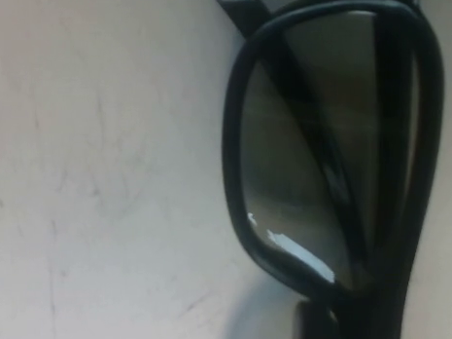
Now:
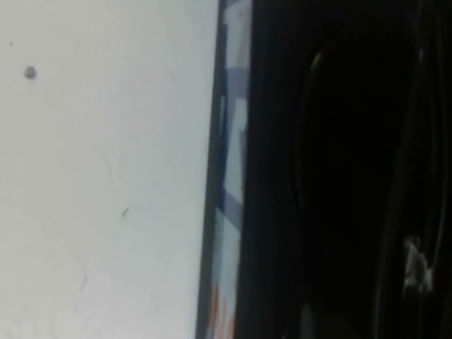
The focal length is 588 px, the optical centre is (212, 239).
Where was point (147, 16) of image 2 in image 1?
out of view
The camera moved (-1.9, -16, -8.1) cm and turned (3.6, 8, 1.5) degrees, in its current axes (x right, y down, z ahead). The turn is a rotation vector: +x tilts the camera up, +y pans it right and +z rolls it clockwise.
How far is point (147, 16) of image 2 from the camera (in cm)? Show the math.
In image 1: out of view, so can't triangulate
Depth ~ 16.7 cm
